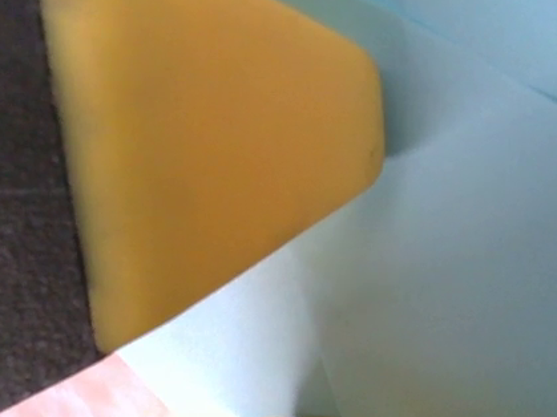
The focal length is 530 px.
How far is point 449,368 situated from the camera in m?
0.070

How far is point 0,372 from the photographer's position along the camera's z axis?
1.55 inches

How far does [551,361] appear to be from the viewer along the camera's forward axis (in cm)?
6.1

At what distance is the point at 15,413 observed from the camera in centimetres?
17.4

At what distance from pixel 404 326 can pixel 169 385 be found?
62 millimetres

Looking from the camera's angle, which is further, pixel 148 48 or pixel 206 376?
pixel 206 376

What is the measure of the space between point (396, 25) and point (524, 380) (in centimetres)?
4.7

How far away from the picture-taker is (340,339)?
0.081 m

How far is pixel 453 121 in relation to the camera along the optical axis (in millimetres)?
63

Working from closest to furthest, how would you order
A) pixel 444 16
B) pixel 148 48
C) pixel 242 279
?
pixel 148 48 < pixel 444 16 < pixel 242 279

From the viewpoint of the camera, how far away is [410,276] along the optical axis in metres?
0.071

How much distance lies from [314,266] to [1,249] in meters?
0.050

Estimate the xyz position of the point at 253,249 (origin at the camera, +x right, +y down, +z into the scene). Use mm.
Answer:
(-2, 4, 48)

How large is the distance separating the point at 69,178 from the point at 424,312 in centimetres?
5.0

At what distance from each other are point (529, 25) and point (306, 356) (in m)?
0.058

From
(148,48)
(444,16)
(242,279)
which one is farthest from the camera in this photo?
(242,279)

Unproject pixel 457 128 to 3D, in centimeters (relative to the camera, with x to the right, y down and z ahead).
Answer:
(2.1, -1.0, 6.3)

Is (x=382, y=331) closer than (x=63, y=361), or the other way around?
(x=63, y=361)

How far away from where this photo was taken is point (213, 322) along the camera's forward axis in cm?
9.9

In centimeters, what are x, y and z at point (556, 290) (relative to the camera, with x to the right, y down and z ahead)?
(3.2, 1.0, 5.9)

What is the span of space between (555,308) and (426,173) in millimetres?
22

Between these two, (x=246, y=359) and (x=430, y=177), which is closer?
(x=430, y=177)

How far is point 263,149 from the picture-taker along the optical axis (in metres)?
0.049
